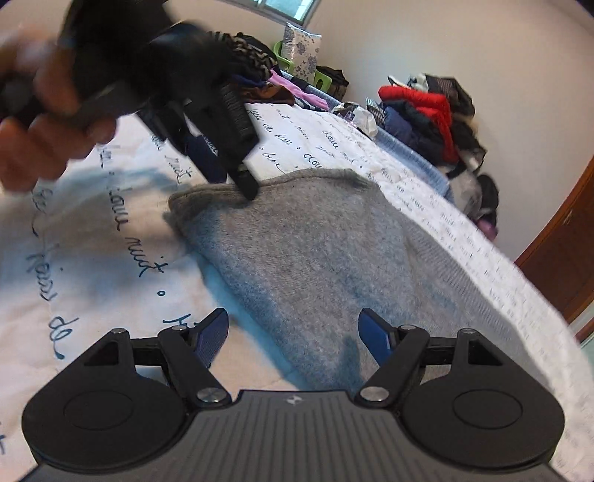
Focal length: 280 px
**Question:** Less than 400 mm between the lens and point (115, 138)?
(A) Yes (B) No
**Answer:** (A) Yes

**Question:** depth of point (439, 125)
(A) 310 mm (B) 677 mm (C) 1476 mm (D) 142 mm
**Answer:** (C) 1476 mm

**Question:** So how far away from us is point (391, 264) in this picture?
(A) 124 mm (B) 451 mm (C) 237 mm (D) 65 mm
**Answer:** (C) 237 mm

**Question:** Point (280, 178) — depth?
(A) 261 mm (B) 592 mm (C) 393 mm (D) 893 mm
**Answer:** (A) 261 mm

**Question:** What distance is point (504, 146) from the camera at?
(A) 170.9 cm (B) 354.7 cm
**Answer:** (A) 170.9 cm

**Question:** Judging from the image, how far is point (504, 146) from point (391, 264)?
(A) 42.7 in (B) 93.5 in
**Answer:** (B) 93.5 in

